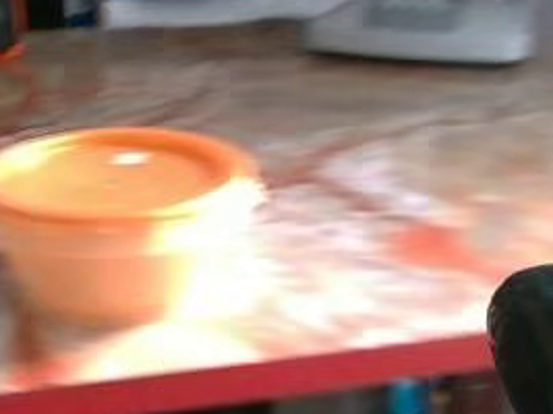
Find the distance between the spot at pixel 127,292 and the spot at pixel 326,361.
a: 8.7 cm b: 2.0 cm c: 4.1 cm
a
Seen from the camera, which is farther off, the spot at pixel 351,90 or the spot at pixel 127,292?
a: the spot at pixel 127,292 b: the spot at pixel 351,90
b
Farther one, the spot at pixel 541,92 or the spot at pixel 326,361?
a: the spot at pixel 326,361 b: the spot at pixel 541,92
b
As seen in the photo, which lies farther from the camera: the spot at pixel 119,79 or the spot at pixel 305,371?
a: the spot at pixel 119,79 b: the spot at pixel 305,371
a
